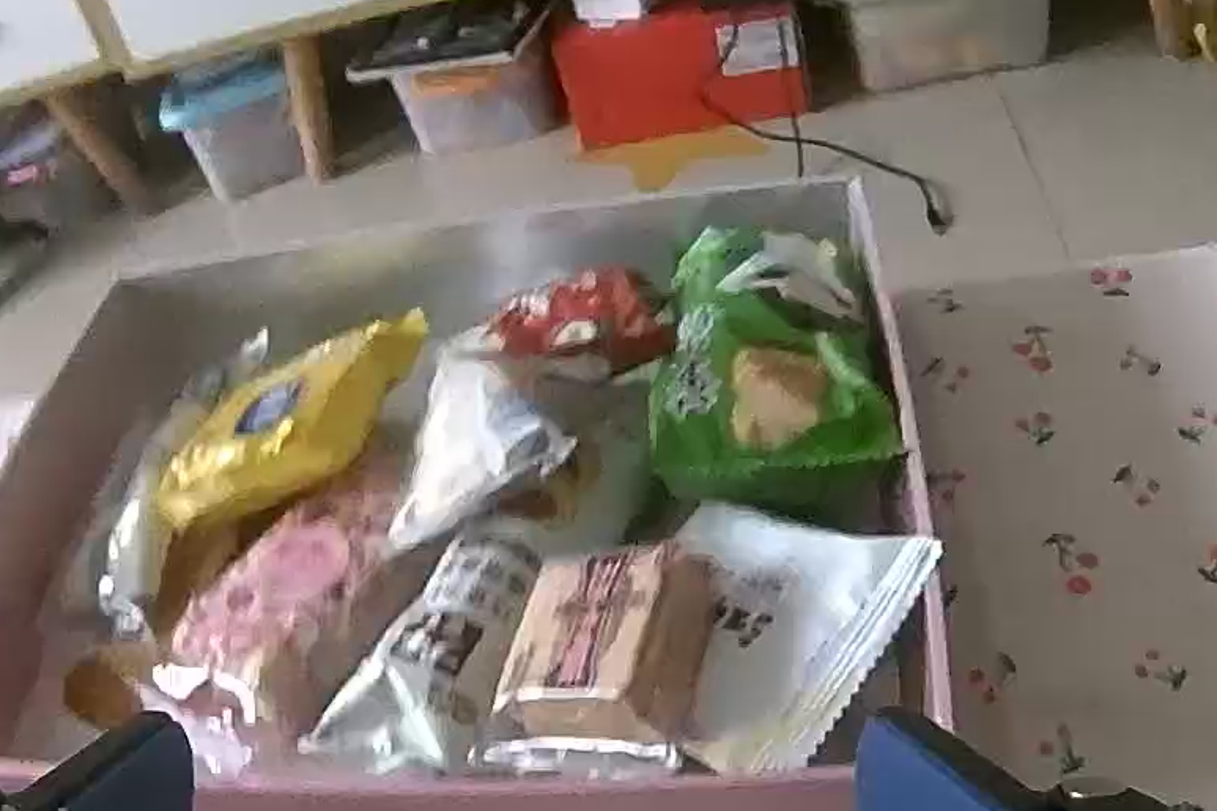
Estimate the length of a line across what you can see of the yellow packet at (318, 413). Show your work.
True span ≈ 8.1 cm
Edge pixels: (157, 494), (409, 368)
Span in the image = √((409 − 157)² + (494 − 368)²) = 282 px
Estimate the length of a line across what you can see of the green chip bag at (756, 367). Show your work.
True span ≈ 4.8 cm
Edge pixels: (669, 357), (879, 382)
Span in the image = √((879 − 669)² + (382 − 357)²) = 211 px
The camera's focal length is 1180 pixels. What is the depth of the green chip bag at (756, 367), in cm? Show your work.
Distance from the camera = focal length × true span / span in the image = 1180 × 4.8 / 211 = 26.8 cm
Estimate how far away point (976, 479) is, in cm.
28.5
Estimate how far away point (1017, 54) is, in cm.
99.4
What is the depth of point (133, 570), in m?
0.299
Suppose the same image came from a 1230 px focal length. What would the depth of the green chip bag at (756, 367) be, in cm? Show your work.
Distance from the camera = focal length × true span / span in the image = 1230 × 4.8 / 211 = 28.0 cm
